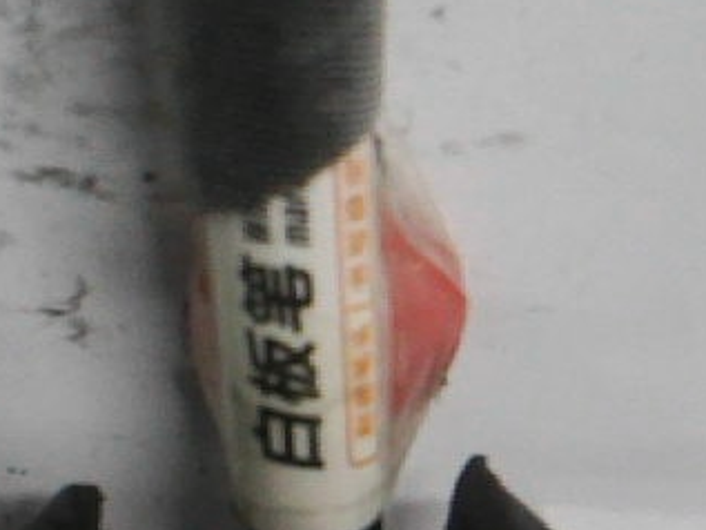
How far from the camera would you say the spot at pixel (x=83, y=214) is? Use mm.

~119 millimetres

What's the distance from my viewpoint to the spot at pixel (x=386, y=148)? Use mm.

~118 millimetres

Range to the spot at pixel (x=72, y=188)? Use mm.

~118 millimetres

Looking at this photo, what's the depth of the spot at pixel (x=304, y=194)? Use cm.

~9.8 centimetres

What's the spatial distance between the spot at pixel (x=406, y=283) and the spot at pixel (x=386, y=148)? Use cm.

~1.5 centimetres

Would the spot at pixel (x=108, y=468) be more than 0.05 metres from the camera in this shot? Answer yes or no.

yes

